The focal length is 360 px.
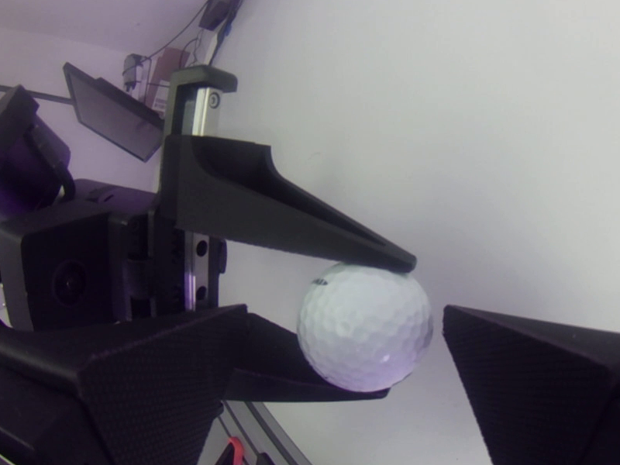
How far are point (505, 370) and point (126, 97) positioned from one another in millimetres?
1024

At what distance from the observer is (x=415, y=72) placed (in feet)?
0.90

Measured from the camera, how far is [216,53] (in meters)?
0.89

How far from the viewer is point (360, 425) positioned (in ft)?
0.90

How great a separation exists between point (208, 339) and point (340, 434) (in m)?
0.27

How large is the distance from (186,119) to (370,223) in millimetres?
199

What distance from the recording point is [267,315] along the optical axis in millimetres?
431

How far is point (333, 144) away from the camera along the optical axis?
359 mm

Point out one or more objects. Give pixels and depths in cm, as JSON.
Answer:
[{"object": "golf ball", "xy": [363, 325], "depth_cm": 9.4}]

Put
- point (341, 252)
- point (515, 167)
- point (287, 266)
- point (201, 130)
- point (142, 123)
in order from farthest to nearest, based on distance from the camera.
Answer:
point (142, 123) > point (287, 266) > point (515, 167) > point (201, 130) > point (341, 252)

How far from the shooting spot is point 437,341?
228 millimetres

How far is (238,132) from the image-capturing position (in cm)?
60.2

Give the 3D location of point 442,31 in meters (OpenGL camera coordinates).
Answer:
(0.109, 0.173, -0.252)

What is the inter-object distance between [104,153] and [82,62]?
2.477ft

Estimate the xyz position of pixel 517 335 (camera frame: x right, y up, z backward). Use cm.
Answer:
(4.7, -2.4, -6.9)

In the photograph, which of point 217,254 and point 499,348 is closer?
point 499,348

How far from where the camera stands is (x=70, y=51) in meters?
1.98

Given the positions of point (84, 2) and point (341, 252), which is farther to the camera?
point (84, 2)
